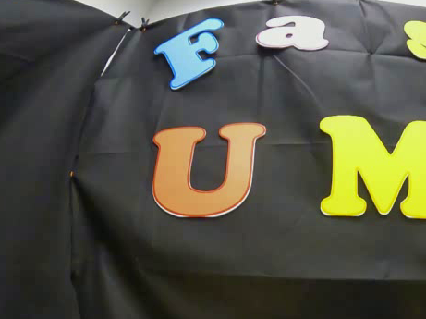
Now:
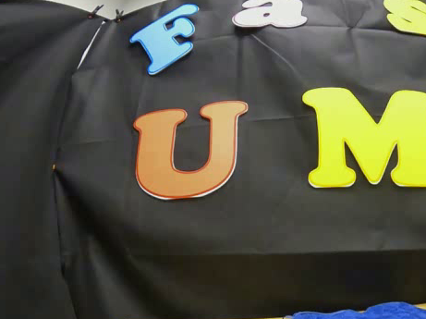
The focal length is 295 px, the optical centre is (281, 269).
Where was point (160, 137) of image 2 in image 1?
[178, 154]
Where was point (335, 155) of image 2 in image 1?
[348, 184]
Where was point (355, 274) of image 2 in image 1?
[359, 300]
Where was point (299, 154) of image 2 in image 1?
[313, 181]
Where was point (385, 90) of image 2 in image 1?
[400, 120]
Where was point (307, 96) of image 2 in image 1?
[324, 123]
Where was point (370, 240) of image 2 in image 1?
[376, 268]
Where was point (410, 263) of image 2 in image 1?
[414, 293]
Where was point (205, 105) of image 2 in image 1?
[224, 126]
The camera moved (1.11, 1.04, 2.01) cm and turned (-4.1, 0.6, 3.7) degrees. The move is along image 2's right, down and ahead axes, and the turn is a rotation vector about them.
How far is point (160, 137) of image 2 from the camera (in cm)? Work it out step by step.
In image 1: (178, 154)
Lens distortion: too large to triangulate
Depth by eye ≈ 63.9 cm
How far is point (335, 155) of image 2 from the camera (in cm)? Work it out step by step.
In image 1: (348, 184)
Lens distortion: too large to triangulate
Depth by eye ≈ 62.9 cm
